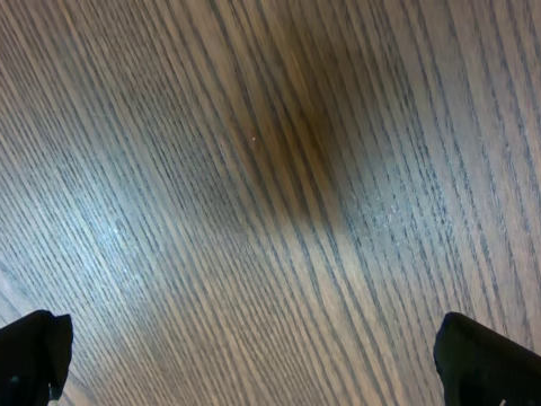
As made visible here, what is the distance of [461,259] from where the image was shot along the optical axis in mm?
168

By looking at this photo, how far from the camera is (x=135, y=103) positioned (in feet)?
0.49

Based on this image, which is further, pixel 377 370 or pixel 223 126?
pixel 377 370

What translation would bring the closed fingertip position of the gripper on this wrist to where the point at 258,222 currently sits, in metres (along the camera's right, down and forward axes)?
(0.004, -0.025, 0.069)

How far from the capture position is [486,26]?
0.456 feet

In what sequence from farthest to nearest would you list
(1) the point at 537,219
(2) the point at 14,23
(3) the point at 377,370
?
(3) the point at 377,370 → (1) the point at 537,219 → (2) the point at 14,23

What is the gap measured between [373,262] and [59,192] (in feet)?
0.48

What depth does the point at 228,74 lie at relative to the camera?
145mm

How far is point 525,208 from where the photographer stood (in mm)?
160

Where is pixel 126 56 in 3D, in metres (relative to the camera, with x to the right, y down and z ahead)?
(-0.058, -0.059, 0.143)

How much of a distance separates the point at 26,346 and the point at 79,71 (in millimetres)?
115

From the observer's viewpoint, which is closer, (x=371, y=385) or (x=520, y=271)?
(x=520, y=271)

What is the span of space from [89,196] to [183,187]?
0.147ft

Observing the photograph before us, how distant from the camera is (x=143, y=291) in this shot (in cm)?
17.7

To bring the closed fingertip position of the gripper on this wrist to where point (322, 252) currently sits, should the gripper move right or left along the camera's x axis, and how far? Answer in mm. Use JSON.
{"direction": "right", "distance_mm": 32}

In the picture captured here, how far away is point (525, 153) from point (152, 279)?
17.0cm

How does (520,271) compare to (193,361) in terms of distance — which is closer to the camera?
(520,271)

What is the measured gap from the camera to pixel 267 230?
16.5 cm

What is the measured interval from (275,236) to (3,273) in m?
0.14

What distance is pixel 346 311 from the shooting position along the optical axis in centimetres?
17.7

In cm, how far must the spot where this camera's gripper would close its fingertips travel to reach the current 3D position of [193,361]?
11.1

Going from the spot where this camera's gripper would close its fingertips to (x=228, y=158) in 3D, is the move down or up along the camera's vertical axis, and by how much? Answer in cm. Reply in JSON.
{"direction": "up", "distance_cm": 5.3}

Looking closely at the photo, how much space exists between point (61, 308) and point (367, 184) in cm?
16.4

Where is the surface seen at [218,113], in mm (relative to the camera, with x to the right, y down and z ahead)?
(-22, -37, 150)

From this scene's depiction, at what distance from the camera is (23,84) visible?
147 millimetres

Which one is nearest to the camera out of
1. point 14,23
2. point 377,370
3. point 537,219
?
point 14,23

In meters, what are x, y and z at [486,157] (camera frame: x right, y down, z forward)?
(0.086, -0.018, 0.154)
